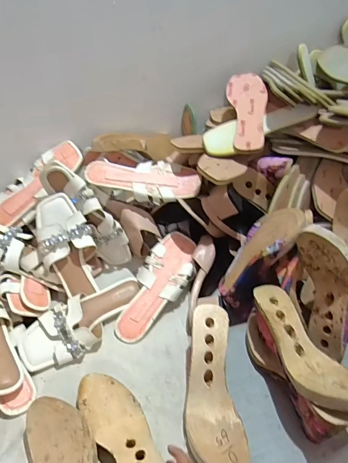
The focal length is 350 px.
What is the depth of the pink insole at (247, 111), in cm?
75.6
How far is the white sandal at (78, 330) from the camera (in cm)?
64.9
